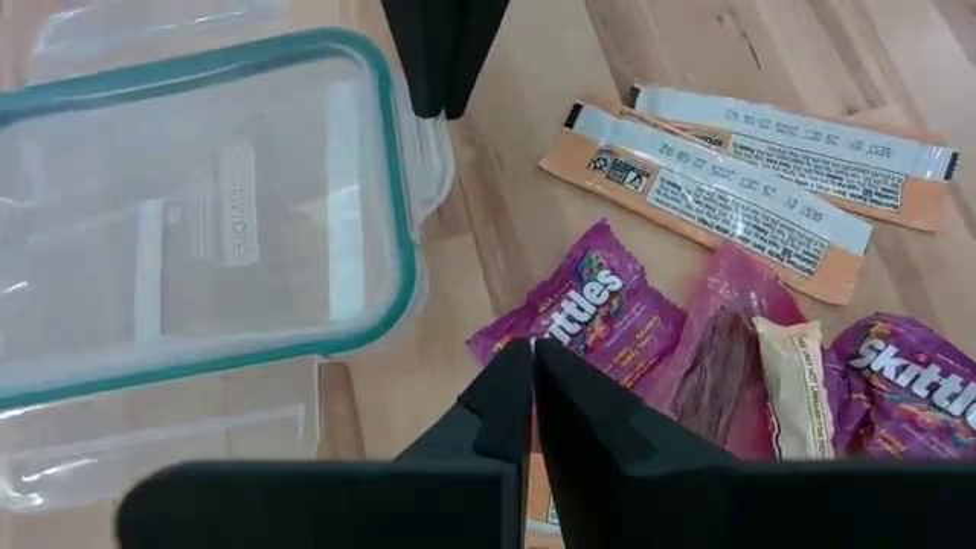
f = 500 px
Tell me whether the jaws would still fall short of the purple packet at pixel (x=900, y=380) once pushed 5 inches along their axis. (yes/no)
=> No.
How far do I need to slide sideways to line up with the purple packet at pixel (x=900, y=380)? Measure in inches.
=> 5.7 right
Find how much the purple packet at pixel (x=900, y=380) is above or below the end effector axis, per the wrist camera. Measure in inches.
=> 1.7 down
